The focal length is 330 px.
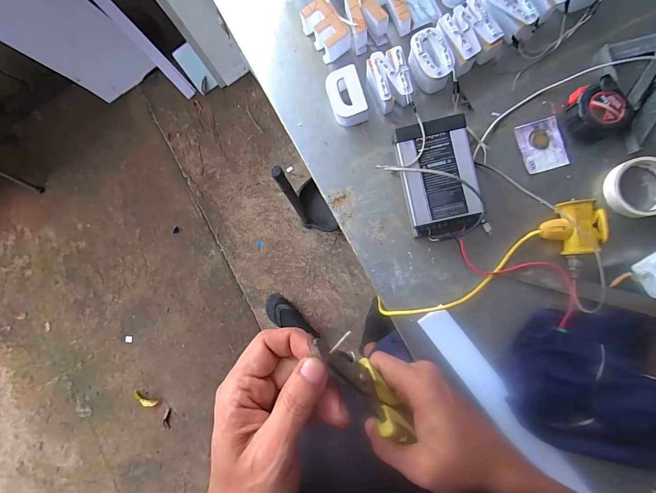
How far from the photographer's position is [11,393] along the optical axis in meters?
1.559

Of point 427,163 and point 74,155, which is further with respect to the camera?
point 74,155

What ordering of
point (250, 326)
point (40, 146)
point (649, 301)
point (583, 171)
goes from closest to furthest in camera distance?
point (649, 301), point (583, 171), point (250, 326), point (40, 146)

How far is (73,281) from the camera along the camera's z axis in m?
1.540

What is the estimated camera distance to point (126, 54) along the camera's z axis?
1422 mm

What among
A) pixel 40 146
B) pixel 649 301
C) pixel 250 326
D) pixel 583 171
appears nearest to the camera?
pixel 649 301

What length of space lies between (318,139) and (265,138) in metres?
0.870

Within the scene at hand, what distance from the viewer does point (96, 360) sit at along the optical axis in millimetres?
1492

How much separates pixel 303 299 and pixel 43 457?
140.5 cm

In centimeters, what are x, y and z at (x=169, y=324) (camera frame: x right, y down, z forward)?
(-70.2, 34.4, 147.4)

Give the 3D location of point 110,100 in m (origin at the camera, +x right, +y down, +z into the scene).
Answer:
(-1.004, -0.671, 1.533)

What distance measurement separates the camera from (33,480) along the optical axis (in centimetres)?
153.4

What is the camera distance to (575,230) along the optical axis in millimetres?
509

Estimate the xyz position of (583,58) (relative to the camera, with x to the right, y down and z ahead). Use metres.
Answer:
(0.427, -0.315, 0.558)

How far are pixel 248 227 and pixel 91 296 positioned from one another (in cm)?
80.5

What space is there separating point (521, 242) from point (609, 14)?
41.7 centimetres

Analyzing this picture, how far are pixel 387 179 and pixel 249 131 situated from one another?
1.031 metres

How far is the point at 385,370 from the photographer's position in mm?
266

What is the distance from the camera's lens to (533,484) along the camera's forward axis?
0.255 m

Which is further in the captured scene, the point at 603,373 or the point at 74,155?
the point at 74,155

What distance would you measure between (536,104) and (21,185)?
6.747 feet

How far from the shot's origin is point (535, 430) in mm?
506

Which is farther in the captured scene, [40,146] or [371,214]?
[40,146]
